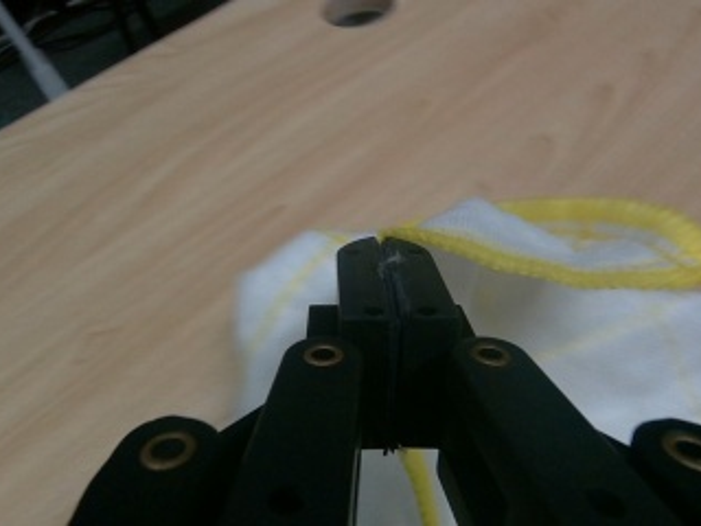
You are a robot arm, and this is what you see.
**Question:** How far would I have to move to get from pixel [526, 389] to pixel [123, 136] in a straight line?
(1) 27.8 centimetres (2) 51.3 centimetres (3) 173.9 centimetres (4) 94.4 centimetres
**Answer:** 1

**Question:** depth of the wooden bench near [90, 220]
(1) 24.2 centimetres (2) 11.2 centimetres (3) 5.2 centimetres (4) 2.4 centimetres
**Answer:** 1

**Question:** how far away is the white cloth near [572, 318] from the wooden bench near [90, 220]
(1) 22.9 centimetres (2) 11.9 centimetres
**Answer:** 1

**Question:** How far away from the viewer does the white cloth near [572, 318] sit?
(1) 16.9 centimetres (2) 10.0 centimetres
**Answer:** 1

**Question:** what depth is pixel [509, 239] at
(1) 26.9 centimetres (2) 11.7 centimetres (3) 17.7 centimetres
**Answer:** 3

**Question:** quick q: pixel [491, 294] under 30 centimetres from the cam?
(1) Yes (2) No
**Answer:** 1

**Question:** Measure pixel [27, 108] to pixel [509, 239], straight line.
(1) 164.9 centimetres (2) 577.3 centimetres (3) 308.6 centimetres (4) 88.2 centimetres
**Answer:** 1

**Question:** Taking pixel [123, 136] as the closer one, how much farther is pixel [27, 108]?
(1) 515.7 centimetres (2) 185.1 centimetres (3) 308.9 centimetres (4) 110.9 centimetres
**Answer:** 4

